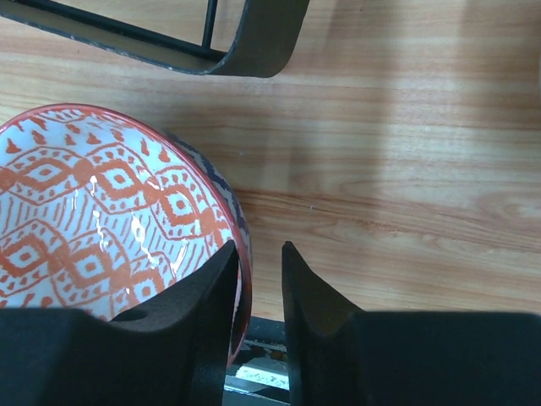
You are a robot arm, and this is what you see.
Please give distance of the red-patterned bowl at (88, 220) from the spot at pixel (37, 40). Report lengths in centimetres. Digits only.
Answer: 8.9
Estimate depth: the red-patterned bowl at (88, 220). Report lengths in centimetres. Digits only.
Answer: 17.1
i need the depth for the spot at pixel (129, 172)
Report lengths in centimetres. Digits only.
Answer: 16.4
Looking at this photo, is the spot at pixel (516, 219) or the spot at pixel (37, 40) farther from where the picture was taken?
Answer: spot at pixel (37, 40)
